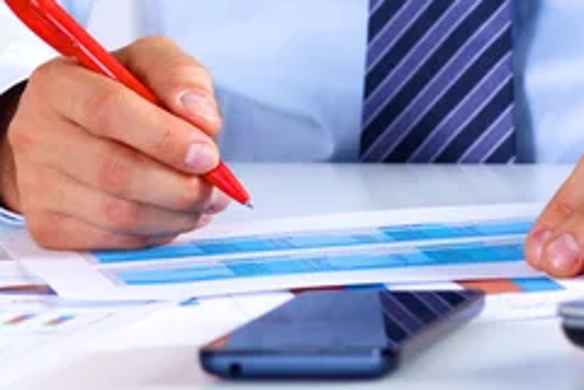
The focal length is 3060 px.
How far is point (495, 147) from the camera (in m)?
1.78
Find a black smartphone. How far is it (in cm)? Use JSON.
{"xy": [339, 335], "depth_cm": 117.3}
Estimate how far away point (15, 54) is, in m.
1.70
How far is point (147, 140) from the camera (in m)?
1.44
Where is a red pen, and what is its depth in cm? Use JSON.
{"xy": [86, 49], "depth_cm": 147.8}
